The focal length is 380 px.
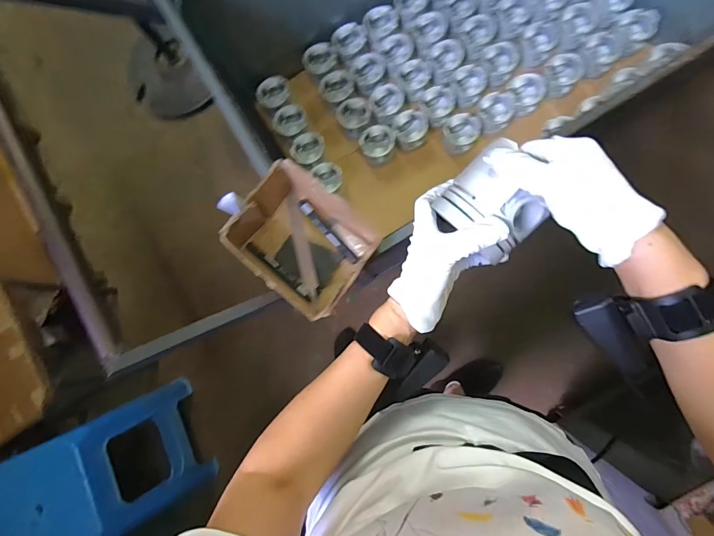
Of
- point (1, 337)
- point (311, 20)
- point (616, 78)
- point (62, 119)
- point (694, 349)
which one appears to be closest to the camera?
point (694, 349)

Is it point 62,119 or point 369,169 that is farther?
point 62,119

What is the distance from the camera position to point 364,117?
1.07m

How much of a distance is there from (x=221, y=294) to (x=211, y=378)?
359mm

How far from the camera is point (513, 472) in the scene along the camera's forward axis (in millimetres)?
299

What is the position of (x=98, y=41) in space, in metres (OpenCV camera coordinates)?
(-1.053, -0.921, 1.558)

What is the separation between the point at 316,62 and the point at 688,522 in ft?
4.17

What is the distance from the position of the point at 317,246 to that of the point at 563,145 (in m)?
0.40

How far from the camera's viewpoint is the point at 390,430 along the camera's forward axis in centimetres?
40.9

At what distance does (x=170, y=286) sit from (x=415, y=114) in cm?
104.1

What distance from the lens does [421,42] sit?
1.08 metres

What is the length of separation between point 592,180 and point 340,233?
407 millimetres

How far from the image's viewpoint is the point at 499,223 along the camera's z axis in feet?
1.15

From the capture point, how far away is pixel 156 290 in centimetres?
138.3

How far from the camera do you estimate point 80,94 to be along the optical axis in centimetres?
156.6

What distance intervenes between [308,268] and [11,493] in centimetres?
87.5

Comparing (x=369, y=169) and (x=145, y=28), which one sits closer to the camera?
(x=369, y=169)

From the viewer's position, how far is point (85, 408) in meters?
1.30

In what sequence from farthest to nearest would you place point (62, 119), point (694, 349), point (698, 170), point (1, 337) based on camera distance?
point (62, 119) → point (698, 170) → point (1, 337) → point (694, 349)

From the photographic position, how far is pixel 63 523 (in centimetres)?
84.7

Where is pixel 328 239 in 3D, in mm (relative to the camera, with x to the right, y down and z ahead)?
(-47, -48, 637)

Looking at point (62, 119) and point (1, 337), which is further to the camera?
point (62, 119)

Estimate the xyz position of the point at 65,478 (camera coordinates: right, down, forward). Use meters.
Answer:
(-0.655, 0.474, 0.859)
